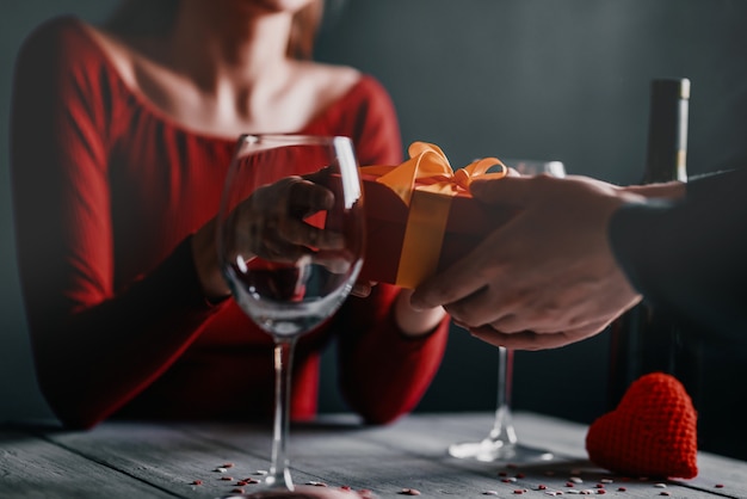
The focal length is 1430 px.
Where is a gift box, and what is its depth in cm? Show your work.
Position in the image: (424, 215)
Opposite edges: (359, 277), (495, 158)
Apparent size = sqrt((495 - 359)^2 + (277 - 158)^2) = 181 px
Real size: about 11.8 cm
Distance = focal length * real size / apparent size = 1430 * 11.8 / 181 = 93.2 cm
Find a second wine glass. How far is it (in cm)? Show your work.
Position in the image: (504, 422)
Opposite edges: (497, 460), (537, 161)
Apparent size = sqrt((537 - 497)^2 + (460 - 161)^2) = 302 px
Real size: about 23.7 cm
Distance = focal length * real size / apparent size = 1430 * 23.7 / 302 = 112.2 cm
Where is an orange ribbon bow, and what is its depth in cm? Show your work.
Position in the image: (428, 207)
Opposite edges: (403, 285), (443, 152)
Apparent size = sqrt((443 - 403)^2 + (285 - 152)^2) = 139 px
Real size: about 9.1 cm
Distance = focal length * real size / apparent size = 1430 * 9.1 / 139 = 93.6 cm
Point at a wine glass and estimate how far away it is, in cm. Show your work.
Position in the image: (288, 250)
Opposite edges: (273, 493), (295, 135)
Apparent size = sqrt((295 - 273)^2 + (493 - 135)^2) = 359 px
Real size: about 20.6 cm
Distance = focal length * real size / apparent size = 1430 * 20.6 / 359 = 82.1 cm
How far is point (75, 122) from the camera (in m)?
1.386
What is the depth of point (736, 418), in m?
1.579
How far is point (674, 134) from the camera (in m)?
1.112
